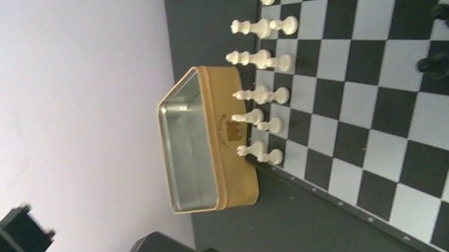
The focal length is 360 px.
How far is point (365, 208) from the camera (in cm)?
28.1
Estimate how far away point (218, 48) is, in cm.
50.2
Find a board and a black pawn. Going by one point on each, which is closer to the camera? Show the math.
Board: pixel (392, 143), depth ~ 25.3 cm
Black pawn: pixel (440, 66), depth ~ 21.3 cm
Depths: 21.3 < 25.3
Closer: black pawn
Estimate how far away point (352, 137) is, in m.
0.286
